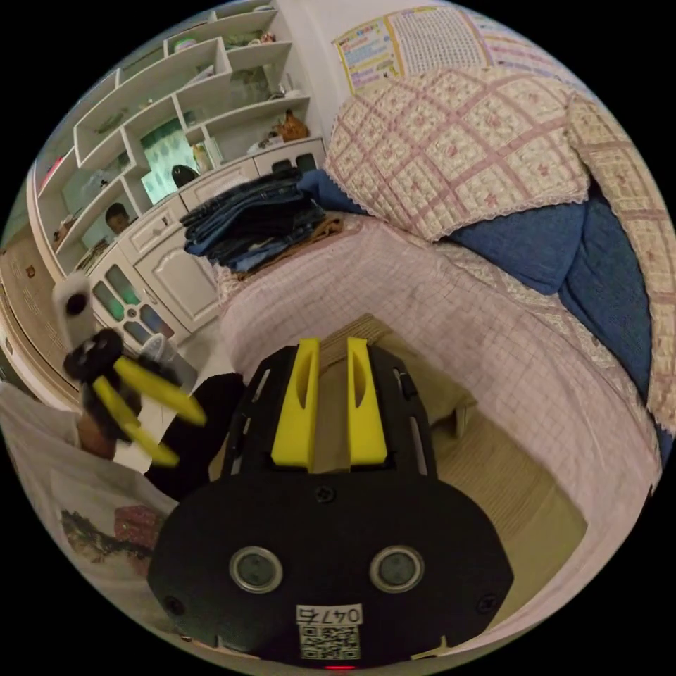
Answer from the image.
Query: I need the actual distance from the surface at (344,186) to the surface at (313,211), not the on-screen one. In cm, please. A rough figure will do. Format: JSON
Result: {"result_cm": 18}
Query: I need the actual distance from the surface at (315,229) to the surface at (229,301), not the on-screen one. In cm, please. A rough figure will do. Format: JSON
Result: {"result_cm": 35}
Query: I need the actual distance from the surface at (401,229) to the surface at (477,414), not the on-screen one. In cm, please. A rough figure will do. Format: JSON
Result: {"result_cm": 51}
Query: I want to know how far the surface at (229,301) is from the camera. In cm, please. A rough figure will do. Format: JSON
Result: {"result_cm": 49}
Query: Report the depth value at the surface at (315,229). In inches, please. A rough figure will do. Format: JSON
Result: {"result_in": 23}
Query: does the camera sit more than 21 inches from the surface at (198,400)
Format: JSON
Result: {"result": false}
